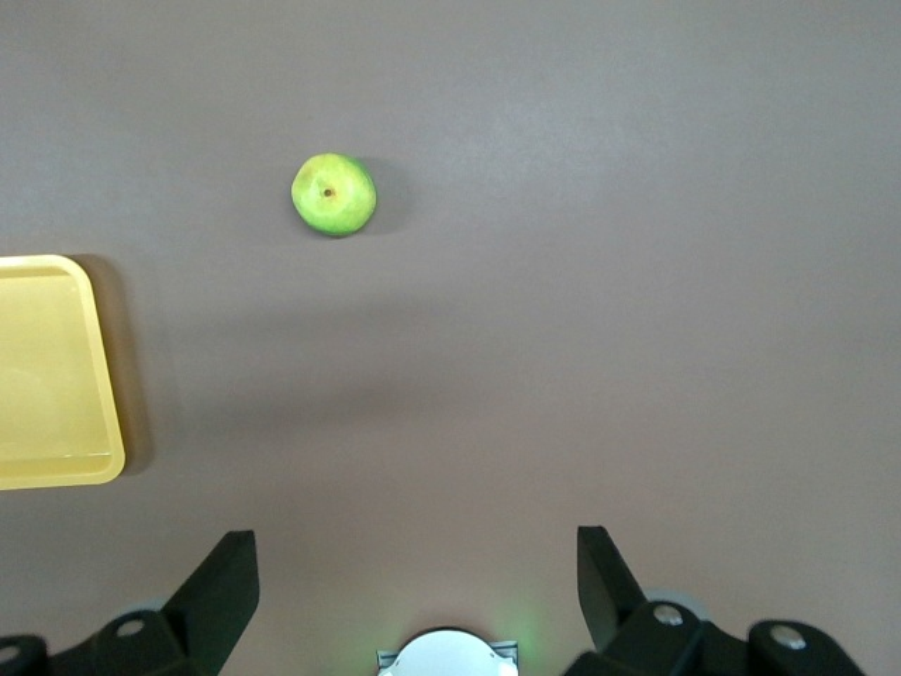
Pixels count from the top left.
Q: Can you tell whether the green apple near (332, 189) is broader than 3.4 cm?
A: yes
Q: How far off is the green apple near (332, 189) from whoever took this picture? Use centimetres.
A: 52.4 cm
